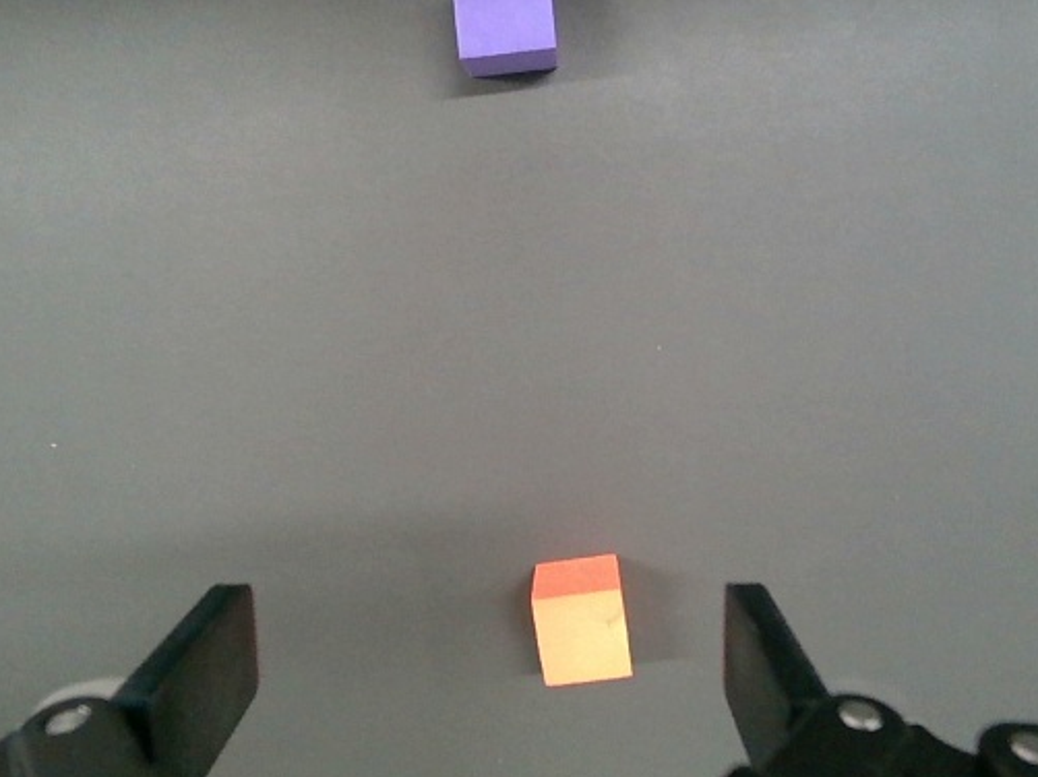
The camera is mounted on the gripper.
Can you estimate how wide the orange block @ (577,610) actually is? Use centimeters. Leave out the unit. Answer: 5.8
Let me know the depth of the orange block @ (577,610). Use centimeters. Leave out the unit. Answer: 53.6
